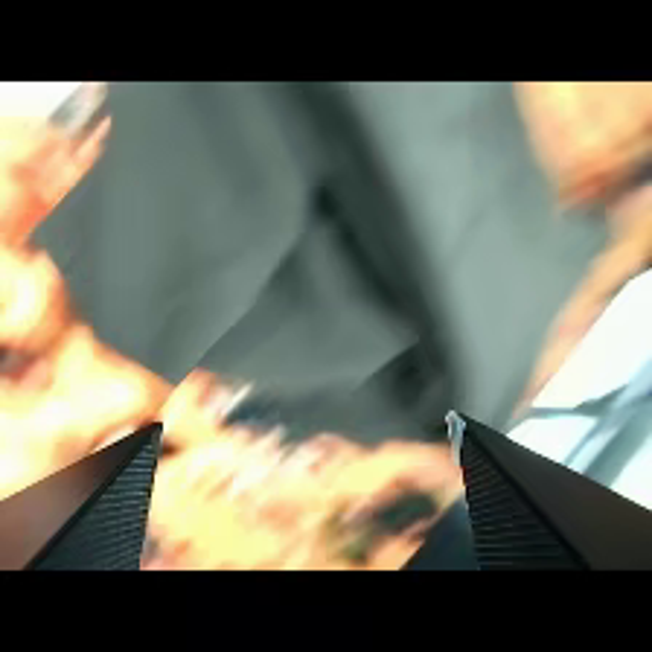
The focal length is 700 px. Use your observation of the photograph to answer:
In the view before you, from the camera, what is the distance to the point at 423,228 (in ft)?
1.208

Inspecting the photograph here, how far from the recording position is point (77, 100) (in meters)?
0.310

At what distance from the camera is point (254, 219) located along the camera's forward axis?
0.342 m

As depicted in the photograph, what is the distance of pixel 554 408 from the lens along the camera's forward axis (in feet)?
1.366

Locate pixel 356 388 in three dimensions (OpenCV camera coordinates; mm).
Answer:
(28, 28, 377)

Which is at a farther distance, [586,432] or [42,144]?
[586,432]

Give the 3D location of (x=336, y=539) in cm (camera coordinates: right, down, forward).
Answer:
(1.8, 11.5, 39.4)

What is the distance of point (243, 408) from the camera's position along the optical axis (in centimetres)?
36.1

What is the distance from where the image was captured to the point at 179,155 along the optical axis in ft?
1.067

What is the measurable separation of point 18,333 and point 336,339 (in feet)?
0.508

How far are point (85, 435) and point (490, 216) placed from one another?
239 mm

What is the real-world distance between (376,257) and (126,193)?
129 millimetres

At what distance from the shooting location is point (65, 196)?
0.315 meters

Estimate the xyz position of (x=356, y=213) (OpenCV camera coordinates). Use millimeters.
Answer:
(27, -63, 356)

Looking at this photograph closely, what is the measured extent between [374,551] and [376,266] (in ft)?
0.542

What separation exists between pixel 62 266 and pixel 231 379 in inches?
3.87

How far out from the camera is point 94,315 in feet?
1.084

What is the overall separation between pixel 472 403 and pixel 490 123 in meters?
0.154

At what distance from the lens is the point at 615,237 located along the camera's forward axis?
0.405m
